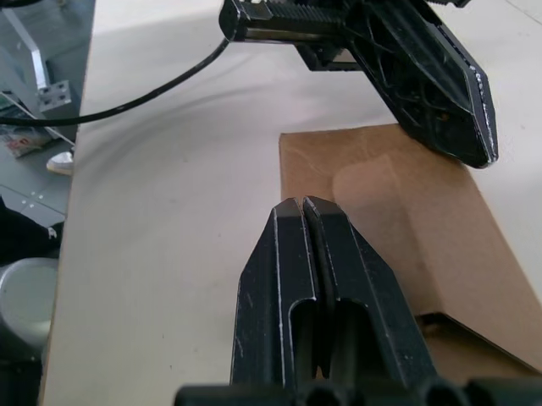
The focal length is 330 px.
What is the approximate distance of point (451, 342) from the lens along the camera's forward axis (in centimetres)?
8.5

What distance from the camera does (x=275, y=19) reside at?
0.12 meters

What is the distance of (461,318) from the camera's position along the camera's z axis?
0.08 m

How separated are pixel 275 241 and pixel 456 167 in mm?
83

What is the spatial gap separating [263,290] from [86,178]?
21.2 centimetres

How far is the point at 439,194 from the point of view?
0.10 m

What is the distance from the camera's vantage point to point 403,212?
98mm

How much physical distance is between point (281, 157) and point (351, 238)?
63 mm

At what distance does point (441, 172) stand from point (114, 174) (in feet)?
0.67

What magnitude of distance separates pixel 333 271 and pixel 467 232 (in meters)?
0.06

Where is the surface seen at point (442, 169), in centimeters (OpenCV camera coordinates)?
(6.0, -1.1, 11.5)

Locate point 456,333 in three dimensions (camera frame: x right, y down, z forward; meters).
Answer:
(0.049, 0.035, 0.086)

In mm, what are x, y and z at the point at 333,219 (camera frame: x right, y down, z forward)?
(14, 4, 75)

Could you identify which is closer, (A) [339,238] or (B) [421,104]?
(A) [339,238]

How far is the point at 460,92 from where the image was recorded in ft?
0.36

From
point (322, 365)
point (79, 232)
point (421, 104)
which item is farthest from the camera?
point (79, 232)

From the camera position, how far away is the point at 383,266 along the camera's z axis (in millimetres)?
67

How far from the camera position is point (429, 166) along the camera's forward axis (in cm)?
11.4

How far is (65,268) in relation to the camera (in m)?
0.20

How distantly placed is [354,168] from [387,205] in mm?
20

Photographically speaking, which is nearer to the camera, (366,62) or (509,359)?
(509,359)

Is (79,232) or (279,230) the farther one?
(79,232)

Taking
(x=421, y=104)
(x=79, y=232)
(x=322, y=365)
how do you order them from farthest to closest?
(x=79, y=232)
(x=421, y=104)
(x=322, y=365)
